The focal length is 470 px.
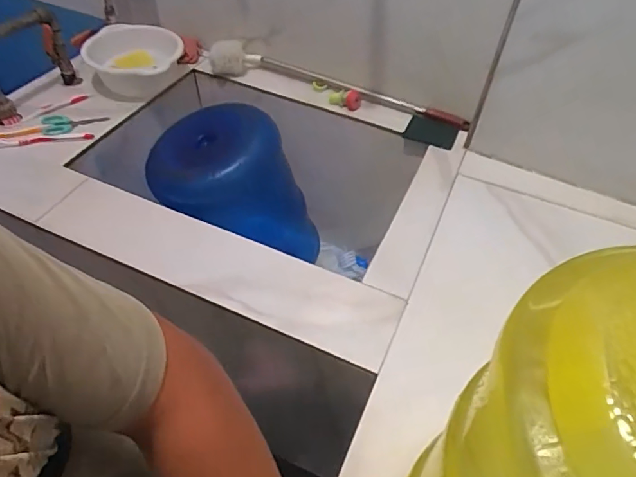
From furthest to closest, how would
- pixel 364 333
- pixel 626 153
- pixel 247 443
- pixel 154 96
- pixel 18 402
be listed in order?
pixel 154 96, pixel 626 153, pixel 364 333, pixel 247 443, pixel 18 402

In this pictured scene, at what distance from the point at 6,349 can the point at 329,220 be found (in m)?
1.007

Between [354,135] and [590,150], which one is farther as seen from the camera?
[354,135]

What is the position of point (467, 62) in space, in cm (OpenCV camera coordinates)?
(31.9, -37.4, 100.5)

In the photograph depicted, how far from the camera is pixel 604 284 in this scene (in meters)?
0.279

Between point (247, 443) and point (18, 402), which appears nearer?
point (18, 402)

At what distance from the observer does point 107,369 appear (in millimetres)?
293

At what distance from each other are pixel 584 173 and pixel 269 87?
0.675 meters

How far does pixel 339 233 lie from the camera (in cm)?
125.6

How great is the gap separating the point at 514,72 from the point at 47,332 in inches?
31.88

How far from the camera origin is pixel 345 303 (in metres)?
0.694

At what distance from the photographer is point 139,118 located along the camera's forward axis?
0.995m

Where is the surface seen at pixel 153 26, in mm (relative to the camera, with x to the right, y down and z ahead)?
(-371, -477, 1064)

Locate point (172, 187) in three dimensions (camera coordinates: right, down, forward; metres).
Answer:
(-0.256, -0.090, 0.827)

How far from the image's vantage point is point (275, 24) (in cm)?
104.6

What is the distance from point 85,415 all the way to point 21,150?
0.752 metres

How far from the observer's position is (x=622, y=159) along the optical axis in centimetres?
84.3

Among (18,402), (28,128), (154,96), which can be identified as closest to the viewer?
(18,402)

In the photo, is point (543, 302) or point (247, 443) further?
point (247, 443)

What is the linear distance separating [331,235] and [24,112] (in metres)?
0.747

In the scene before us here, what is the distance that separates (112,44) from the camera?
104.4 centimetres

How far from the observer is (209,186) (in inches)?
31.66

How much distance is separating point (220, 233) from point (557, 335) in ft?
1.930
